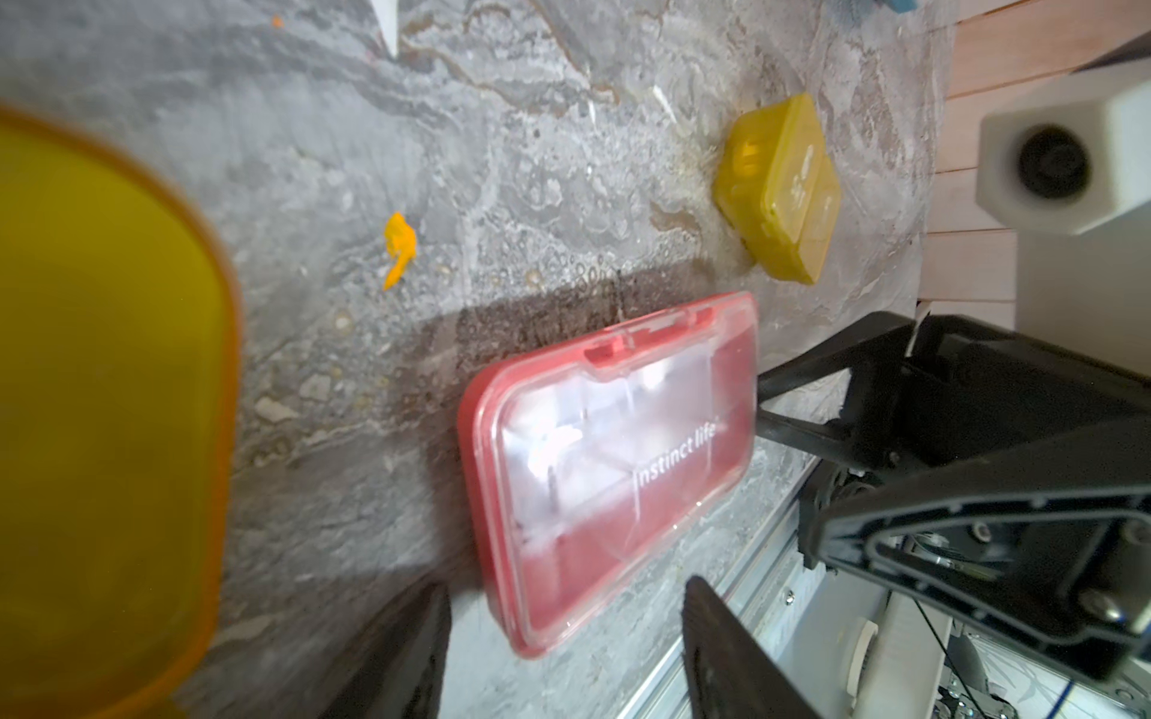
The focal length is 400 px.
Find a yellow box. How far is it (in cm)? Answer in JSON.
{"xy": [777, 168], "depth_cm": 13.3}
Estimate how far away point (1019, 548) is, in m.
0.103
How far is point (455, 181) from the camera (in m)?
0.085
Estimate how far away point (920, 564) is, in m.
0.112
